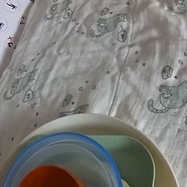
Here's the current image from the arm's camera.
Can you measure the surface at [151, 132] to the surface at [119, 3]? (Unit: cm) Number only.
18.5
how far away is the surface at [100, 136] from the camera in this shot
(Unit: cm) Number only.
21.4
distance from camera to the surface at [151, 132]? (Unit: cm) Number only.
21.5
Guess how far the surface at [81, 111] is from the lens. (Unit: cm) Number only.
25.3
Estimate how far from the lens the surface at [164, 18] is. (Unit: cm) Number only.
27.3
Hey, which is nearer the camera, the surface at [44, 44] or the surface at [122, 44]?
surface at [122, 44]
